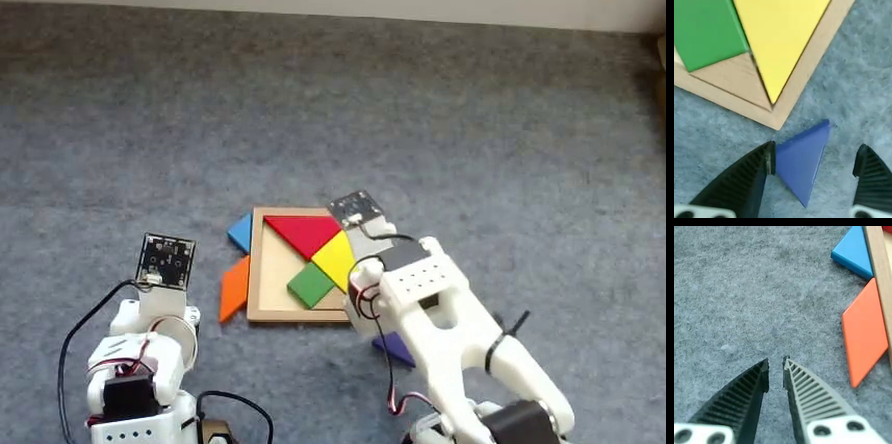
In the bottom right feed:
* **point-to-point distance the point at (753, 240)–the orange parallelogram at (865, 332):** 11.9 cm.
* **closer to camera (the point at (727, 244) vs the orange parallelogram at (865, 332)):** The orange parallelogram at (865, 332).
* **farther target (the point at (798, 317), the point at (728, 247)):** The point at (728, 247).
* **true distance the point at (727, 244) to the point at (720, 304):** 5.5 cm.
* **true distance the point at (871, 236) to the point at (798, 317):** 7.6 cm.
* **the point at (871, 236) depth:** 14.7 cm.
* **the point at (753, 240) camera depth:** 17.5 cm.
